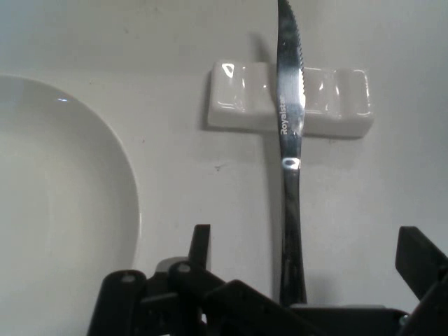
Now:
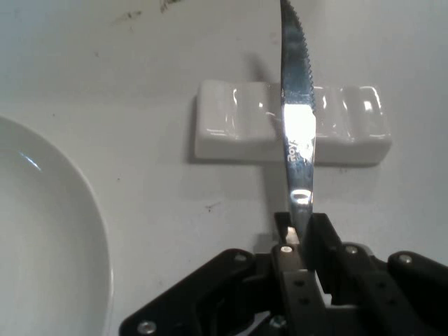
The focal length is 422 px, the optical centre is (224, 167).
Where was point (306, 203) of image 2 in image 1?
[295, 168]
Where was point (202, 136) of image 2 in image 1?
[214, 107]
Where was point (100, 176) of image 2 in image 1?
[128, 138]
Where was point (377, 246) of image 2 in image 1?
[355, 205]
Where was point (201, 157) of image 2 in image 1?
[213, 126]
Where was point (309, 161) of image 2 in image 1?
[299, 134]
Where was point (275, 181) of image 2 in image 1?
[274, 148]
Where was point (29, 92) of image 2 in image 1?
[67, 62]
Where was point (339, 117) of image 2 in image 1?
[331, 96]
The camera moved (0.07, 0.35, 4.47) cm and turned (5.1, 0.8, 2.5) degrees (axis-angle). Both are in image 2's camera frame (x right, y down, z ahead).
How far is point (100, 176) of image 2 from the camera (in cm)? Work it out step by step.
In image 1: (128, 138)
Lens distortion: small
With the camera's turn undone = (128, 138) rotated by (-5.1, -0.8, -2.5) degrees = (122, 180)
Parallax in x = 122 - 100 = 22 px
Pixels from centre = 122 - 224 = -102 px
Depth = (focal length * move right - pixels from centre * move ahead) / parallax = (422 * 0.07 - (-102) * 4.47) / 22 = (29.54 - (-455.94)) / 22 = 485.48 / 22 = 22.1 cm
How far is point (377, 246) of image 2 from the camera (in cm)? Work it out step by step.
In image 1: (355, 205)
Lens distortion: small
With the camera's turn undone = (355, 205) rotated by (-5.1, -0.8, -2.5) degrees = (352, 237)
Parallax in x = 352 - 377 = -25 px
Pixels from centre = 352 - 224 = 128 px
Depth = (focal length * move right - pixels from centre * move ahead) / parallax = (422 * 0.07 - 128 * 4.47) / (-25) = (29.54 - 572.16) / (-25) = -542.62 / (-25) = 21.7 cm
